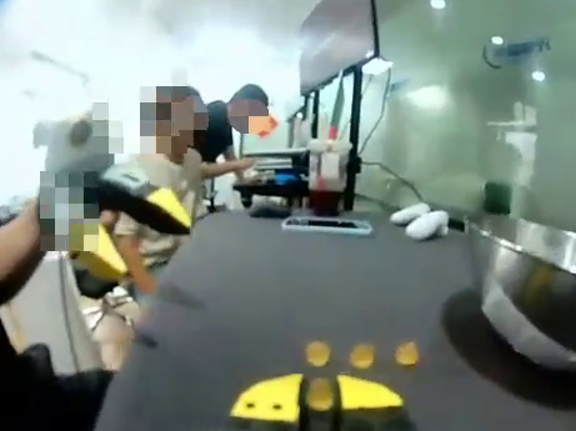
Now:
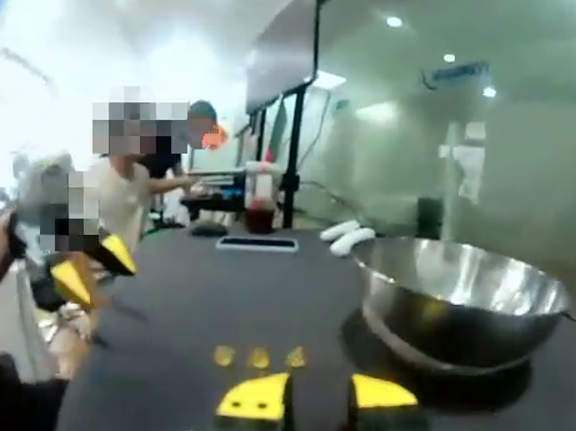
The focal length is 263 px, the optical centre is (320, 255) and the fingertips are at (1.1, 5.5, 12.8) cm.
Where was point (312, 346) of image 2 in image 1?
[416, 338]
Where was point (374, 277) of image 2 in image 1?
[502, 248]
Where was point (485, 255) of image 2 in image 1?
out of view
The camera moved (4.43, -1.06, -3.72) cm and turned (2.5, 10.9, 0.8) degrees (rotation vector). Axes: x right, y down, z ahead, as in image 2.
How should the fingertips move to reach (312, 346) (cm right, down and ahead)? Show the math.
Same point in image 1: (416, 338)
Lens distortion: too large to triangulate
Depth by eye: about 22.9 cm
Right of the camera: about -0.7 cm
Down from the camera: about 8.3 cm
From the fingertips = (right, down, depth) - fingertips = (-0.7, 8.3, 22.9) - (1.1, 5.5, 12.8) = (-1.8, 2.8, 10.1) cm
Between the fingers? no
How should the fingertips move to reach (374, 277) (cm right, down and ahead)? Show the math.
Same point in image 1: (502, 248)
Lens distortion: too large to triangulate
Depth by eye: about 16.1 cm
Right of the camera = (x - centre x) * depth / focal length = (374 - 320) * 16.1 / 263 = 3.3 cm
Down from the camera = (y - centre y) * depth / focal length = (277 - 255) * 16.1 / 263 = 1.3 cm
From the fingertips = (right, down, depth) - fingertips = (3.3, 1.3, 16.1) - (1.1, 5.5, 12.8) = (2.2, -4.2, 3.3) cm
Between the fingers? no
